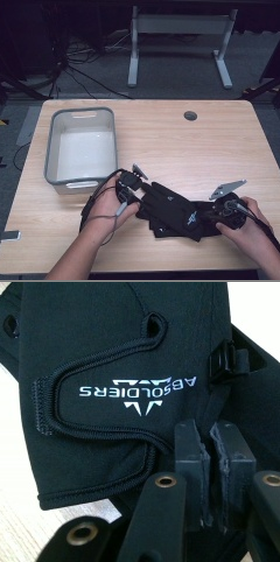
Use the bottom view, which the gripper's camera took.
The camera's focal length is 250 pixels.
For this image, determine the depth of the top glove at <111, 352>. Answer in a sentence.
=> That's 9.1 cm.
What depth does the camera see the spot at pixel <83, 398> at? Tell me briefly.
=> About 8.9 cm.
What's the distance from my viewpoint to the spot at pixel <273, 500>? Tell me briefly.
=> 5.7 cm.
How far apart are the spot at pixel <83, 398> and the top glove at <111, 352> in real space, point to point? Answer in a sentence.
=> My estimate is 1.9 cm.
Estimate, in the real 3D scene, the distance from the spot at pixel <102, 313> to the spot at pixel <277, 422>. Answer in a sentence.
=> The distance is about 8.6 cm.
